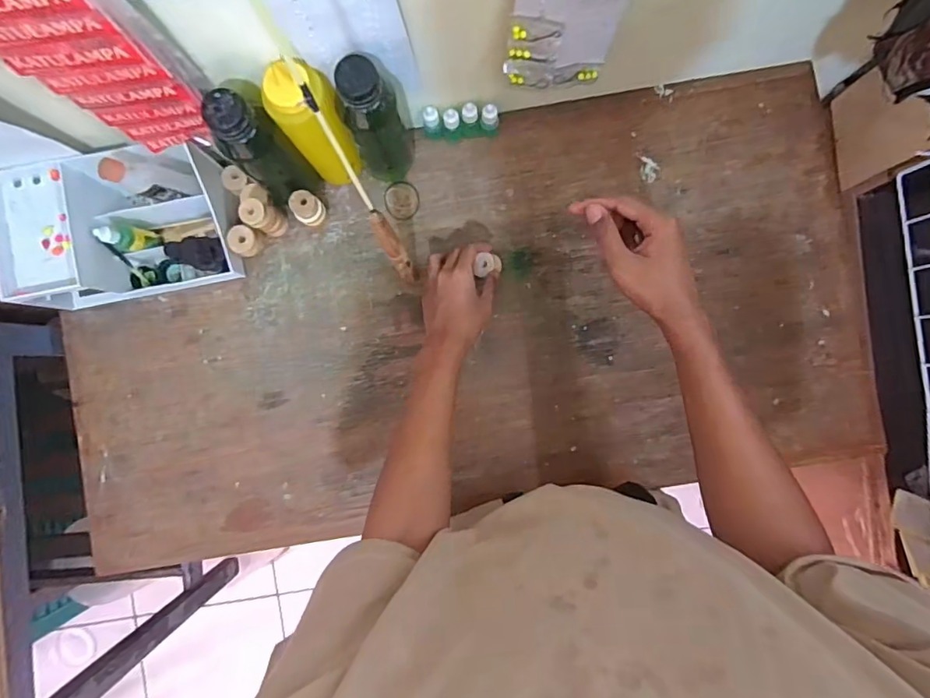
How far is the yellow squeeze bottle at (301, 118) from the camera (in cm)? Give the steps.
Opposite edges: (270, 62), (361, 170)
Actual size ≈ 15.3 cm
Size in the image = √((361 − 270)² + (170 − 62)²) = 141 px
Focal length ≈ 510 px
Distance from the camera = focal length × actual size / size in the image = 510 × 15.3 / 141 = 55.3 cm
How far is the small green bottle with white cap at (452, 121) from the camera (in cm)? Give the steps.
Opposite edges: (450, 107), (453, 139)
Actual size ≈ 3.9 cm
Size in the image = √((453 − 450)² + (139 − 107)²) = 32 px
Distance from the camera = focal length × actual size / size in the image = 510 × 3.9 / 32 = 62.2 cm
